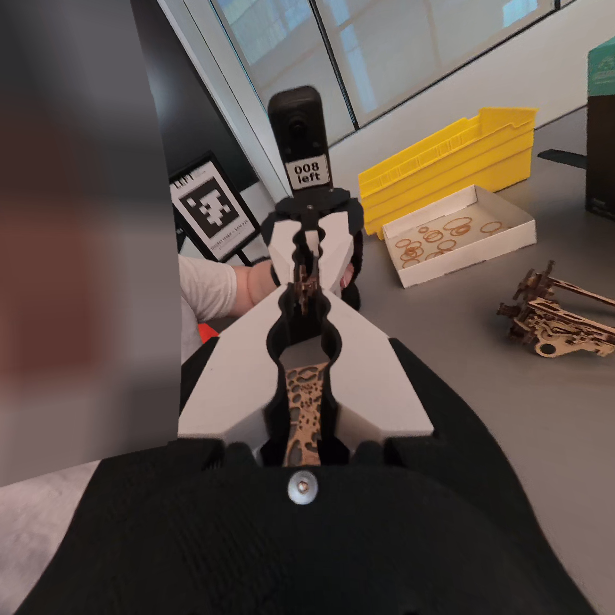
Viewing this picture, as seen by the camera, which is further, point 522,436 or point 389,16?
point 389,16

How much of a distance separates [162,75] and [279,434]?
1.567m

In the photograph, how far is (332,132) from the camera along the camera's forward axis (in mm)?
2517

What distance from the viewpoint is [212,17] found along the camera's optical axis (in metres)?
2.111

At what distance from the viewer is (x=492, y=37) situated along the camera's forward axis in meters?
2.018

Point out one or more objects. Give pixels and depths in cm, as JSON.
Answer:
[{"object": "perforated wooden sheet", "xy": [304, 409], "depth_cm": 31.3}, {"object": "marker sign", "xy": [213, 213], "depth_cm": 89.4}, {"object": "dark box", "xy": [599, 150], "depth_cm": 27.6}]

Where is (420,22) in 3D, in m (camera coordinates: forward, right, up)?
(2.029, 0.888, 2.238)

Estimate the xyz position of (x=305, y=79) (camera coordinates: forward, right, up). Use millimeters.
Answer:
(2322, -16, 2048)

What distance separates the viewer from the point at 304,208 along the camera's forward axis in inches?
9.50

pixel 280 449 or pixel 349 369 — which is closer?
pixel 349 369

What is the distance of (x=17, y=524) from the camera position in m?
0.205

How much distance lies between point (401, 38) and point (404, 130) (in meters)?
0.633

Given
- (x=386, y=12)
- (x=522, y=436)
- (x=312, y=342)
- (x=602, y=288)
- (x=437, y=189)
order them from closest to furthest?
1. (x=522, y=436)
2. (x=602, y=288)
3. (x=312, y=342)
4. (x=437, y=189)
5. (x=386, y=12)

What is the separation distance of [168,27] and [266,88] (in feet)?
5.144

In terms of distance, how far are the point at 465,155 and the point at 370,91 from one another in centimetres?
253.7

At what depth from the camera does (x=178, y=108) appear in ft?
3.951

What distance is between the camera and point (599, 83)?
248 millimetres

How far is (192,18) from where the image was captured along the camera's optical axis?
211.5cm
